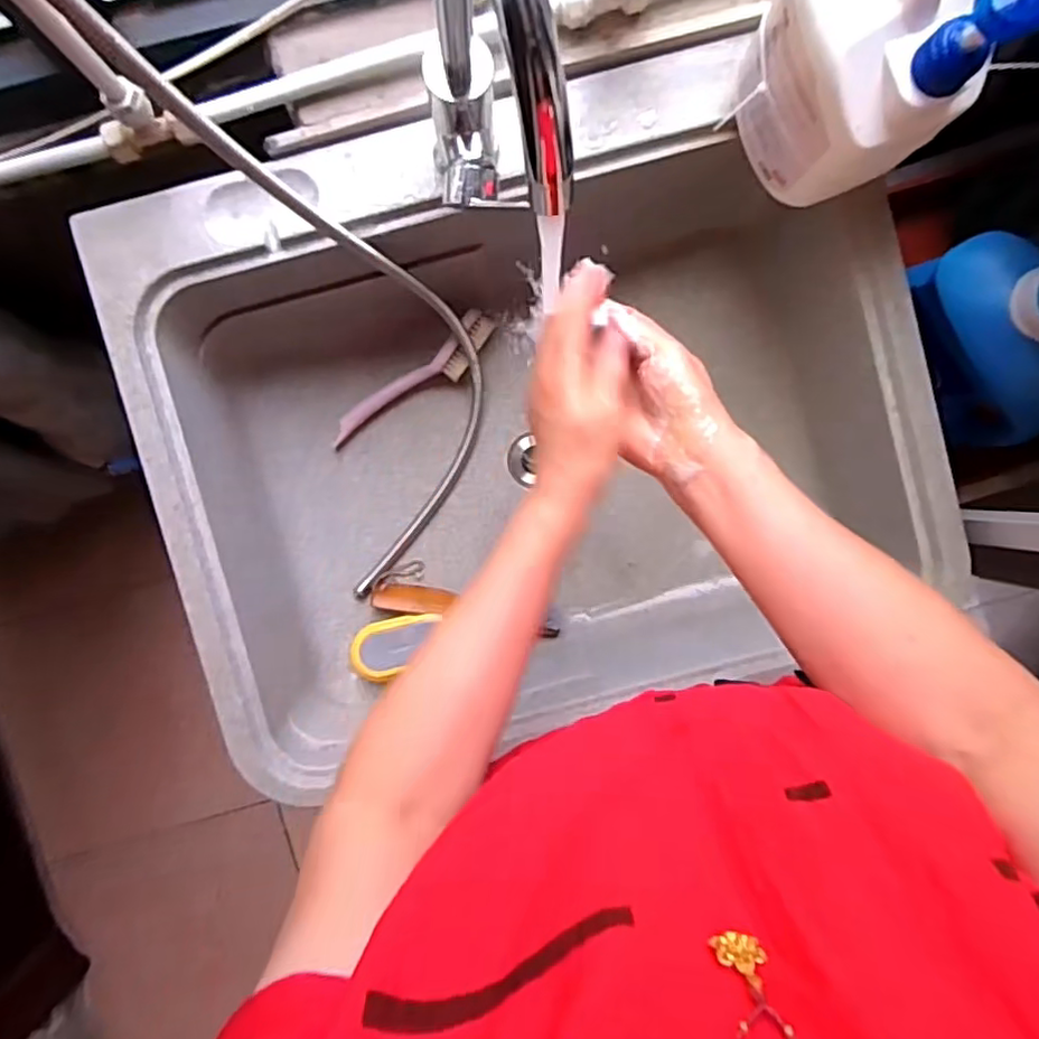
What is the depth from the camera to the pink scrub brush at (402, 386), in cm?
75.3
